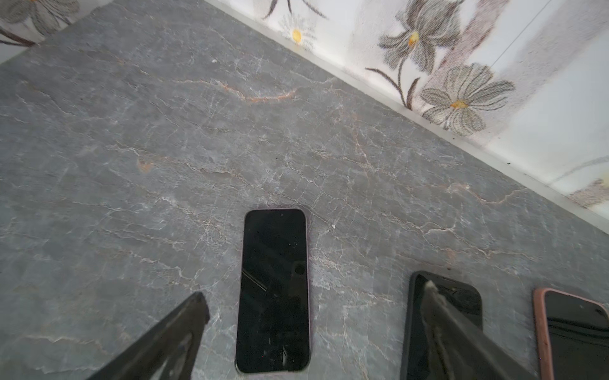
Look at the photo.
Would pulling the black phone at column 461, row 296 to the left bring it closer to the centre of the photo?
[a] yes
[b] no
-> [a] yes
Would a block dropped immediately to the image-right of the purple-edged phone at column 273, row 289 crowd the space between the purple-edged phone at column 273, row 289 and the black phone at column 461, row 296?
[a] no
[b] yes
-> [b] yes
